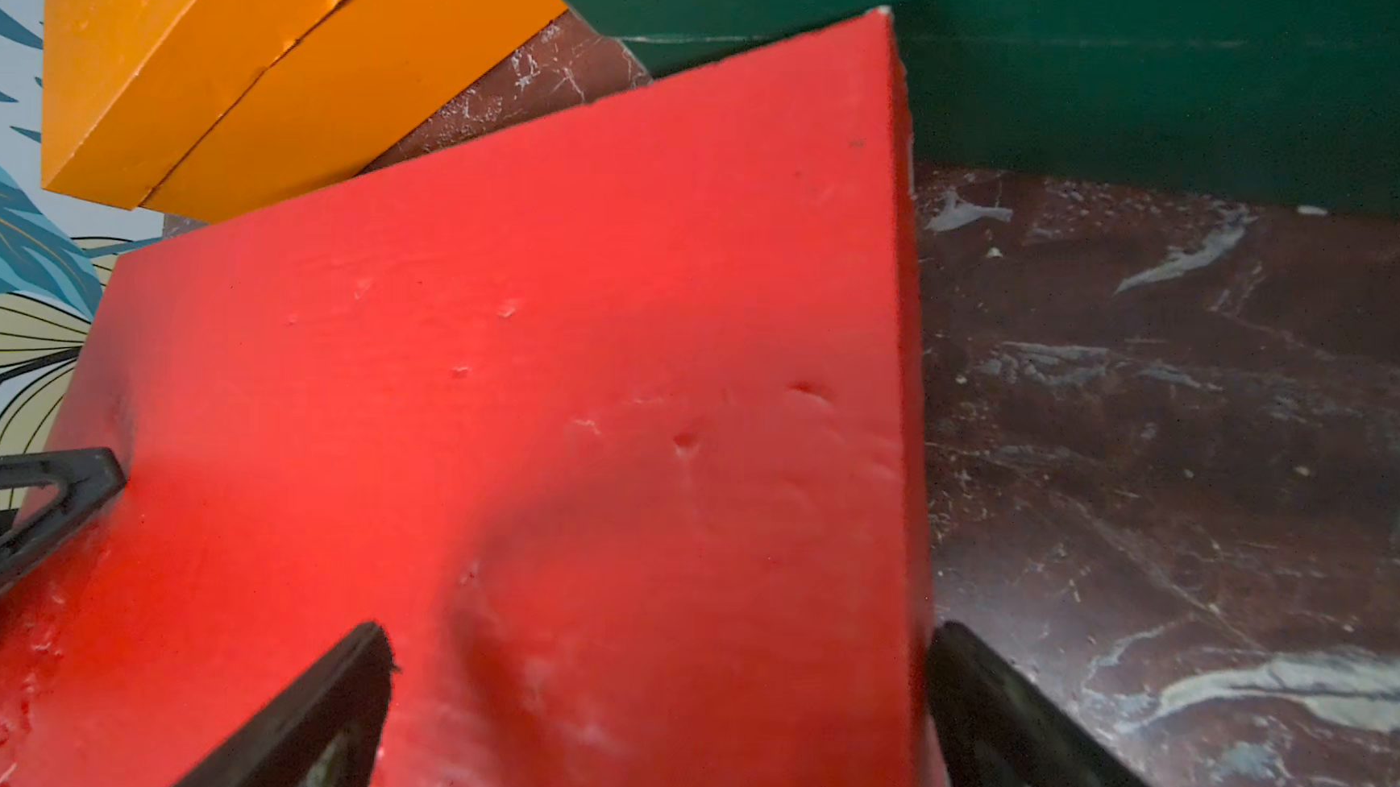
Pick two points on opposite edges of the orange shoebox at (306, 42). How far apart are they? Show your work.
Physical size ≈ 28.6 cm
Opposite edges: (45, 42), (521, 42)
Apparent size = 521 - 45 = 476 px
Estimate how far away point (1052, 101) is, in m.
0.137
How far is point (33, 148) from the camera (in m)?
0.483
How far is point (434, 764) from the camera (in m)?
0.109
